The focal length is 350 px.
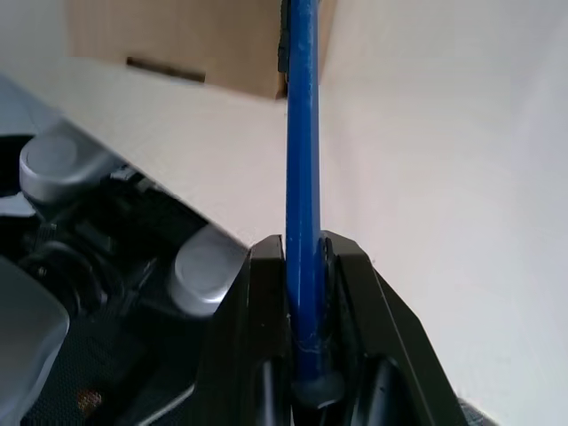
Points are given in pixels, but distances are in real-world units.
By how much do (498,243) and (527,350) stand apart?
0.08 m

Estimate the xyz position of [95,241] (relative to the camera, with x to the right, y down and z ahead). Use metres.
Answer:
(-0.199, 0.034, 0.382)

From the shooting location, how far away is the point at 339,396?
6.2 cm

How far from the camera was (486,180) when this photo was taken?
18.1cm

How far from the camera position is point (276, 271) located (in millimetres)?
72

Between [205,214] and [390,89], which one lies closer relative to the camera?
[390,89]

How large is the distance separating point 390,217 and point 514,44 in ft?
0.34

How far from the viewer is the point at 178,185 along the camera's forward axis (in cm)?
24.5

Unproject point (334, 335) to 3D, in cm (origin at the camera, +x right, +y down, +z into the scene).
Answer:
(1.1, 2.4, 6.8)

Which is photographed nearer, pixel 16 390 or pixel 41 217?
pixel 16 390

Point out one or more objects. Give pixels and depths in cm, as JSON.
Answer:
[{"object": "blue cutter", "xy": [302, 177], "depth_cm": 7.7}]

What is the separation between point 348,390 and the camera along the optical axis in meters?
0.06

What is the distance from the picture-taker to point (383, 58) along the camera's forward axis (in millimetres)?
173

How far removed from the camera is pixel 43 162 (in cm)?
42.5

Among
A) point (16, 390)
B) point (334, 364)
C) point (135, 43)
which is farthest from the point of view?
point (16, 390)

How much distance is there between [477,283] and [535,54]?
0.414 feet

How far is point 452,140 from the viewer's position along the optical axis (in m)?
0.18

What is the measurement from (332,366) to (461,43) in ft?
0.53
